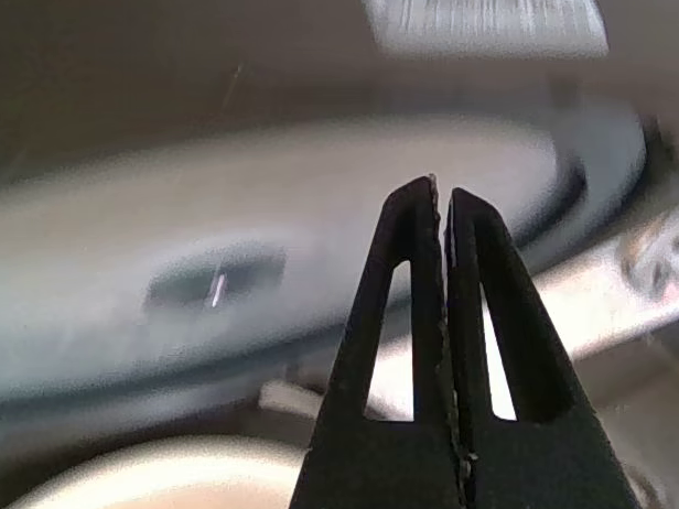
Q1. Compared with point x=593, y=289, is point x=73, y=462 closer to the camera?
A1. Yes

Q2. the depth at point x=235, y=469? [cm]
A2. 29.4 cm

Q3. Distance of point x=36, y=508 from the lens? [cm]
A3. 28.1 cm

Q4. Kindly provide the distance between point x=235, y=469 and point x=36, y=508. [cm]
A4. 7.6 cm

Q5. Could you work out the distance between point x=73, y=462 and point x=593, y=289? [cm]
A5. 61.5 cm

